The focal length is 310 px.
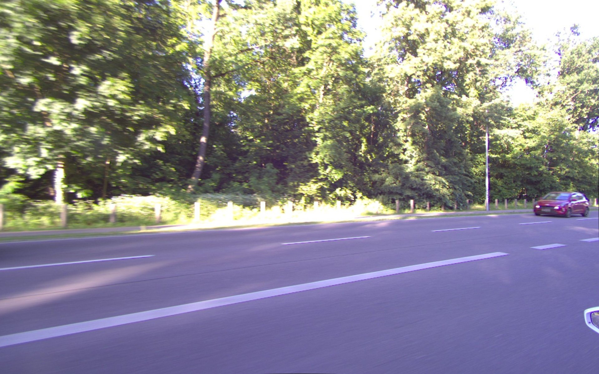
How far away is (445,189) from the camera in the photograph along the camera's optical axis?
2328 centimetres

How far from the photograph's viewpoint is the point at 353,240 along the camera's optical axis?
27.6 ft

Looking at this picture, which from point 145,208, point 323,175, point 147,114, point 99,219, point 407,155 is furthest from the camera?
point 407,155

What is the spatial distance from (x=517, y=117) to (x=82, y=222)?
36670mm

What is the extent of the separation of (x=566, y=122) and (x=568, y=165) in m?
8.36

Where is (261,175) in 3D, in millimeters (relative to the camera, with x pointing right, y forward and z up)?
(-2744, 20750, 859)

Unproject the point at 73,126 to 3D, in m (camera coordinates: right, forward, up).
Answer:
(-7.58, 10.21, 2.00)

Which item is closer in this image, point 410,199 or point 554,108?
point 410,199

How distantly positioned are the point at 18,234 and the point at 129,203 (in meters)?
8.20

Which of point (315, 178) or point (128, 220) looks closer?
point (128, 220)

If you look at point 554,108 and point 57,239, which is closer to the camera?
point 57,239

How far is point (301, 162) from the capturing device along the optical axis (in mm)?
19181

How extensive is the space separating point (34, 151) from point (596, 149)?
195 ft

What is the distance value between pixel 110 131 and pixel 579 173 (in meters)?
48.8

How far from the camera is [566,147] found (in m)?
36.2

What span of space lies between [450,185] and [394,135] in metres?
5.83

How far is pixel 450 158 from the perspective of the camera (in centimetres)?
2527

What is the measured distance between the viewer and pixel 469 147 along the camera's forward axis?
101 feet

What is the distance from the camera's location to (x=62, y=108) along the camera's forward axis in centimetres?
937

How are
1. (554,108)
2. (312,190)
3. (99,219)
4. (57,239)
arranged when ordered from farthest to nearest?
(554,108), (312,190), (99,219), (57,239)

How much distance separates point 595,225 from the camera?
1305 centimetres

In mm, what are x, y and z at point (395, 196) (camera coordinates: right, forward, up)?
(6758, 22274, -474)

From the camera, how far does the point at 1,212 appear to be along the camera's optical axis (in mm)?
5558
